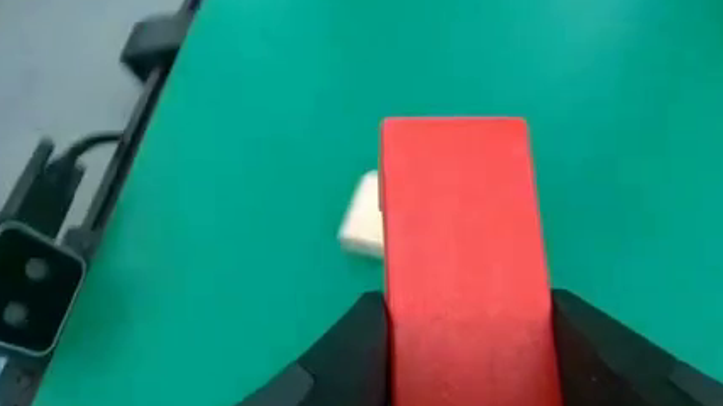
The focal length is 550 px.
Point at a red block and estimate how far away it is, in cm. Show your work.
Location: (466, 259)
Edges: (385, 281), (548, 272)
Apparent size = sqrt((548 - 385)^2 + (281 - 272)^2) = 163 px
Actual size ≈ 3.0 cm
Depth = focal length * actual size / apparent size = 550 * 3.0 / 163 = 10.1 cm
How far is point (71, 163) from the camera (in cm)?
24.6
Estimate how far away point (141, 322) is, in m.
0.230
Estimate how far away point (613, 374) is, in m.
0.070
